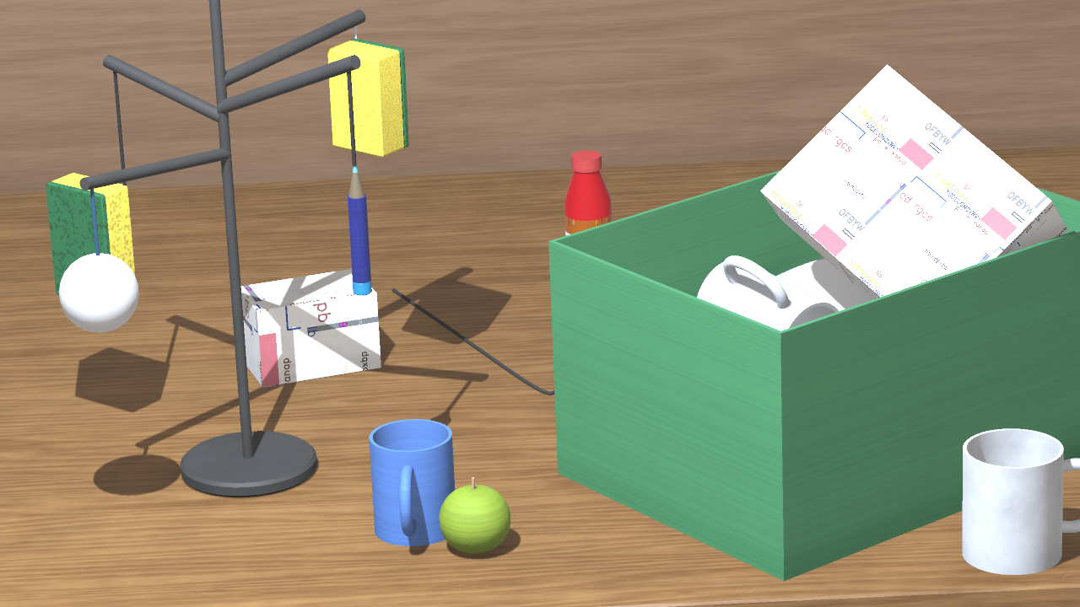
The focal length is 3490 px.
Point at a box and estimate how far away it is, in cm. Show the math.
Location: (309, 329)
Edges: (303, 277), (319, 377)
Span in pixels = sqrt((319 - 303)**2 + (377 - 277)**2) = 101 px
Real span ~ 10.0 cm
Depth = focal length * real span / span in pixels = 3490 * 10.0 / 101 = 345.5 cm
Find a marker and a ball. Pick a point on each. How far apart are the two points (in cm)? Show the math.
Marker: at (359, 237), depth ~ 295.0 cm
Ball: at (99, 292), depth ~ 289.5 cm
Difference in the image plane ~ 21.8 cm
Depth difference = 295.0 - 289.5 = 5.5 cm
Distance = sqrt(difference in the image plane**2 + depth difference**2) = sqrt(21.8**2 + 5.5**2) = 22.5 cm
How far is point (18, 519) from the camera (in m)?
3.05
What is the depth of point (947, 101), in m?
3.86
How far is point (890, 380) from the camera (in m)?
2.90
